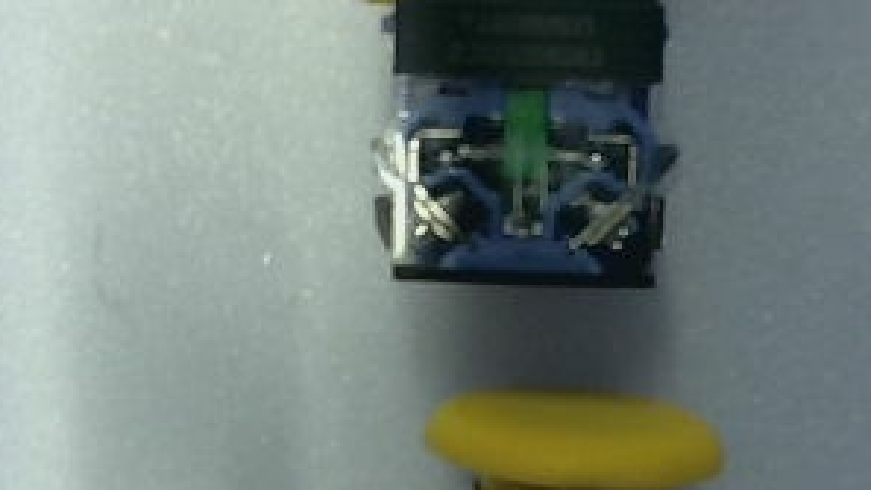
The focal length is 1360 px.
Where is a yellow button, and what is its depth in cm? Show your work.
Location: (508, 435)
Edges: (426, 433), (719, 449)
Size in the image = sqrt((719 - 426)**2 + (449 - 433)**2) = 293 px
Actual size ~ 3.8 cm
Distance from the camera = focal length * actual size / size in the image = 1360 * 3.8 / 293 = 17.6 cm
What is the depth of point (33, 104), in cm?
19.2
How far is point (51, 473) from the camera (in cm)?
19.6
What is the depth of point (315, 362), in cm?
19.5
